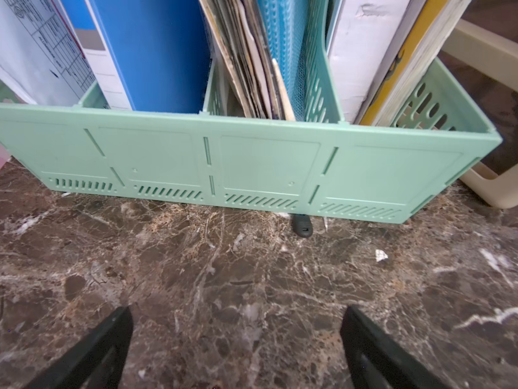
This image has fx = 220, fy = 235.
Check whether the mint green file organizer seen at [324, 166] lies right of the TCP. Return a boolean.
True

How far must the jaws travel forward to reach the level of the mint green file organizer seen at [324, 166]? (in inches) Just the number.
2.9

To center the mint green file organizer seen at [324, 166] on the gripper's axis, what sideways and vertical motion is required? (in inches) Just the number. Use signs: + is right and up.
2.4, 1.5

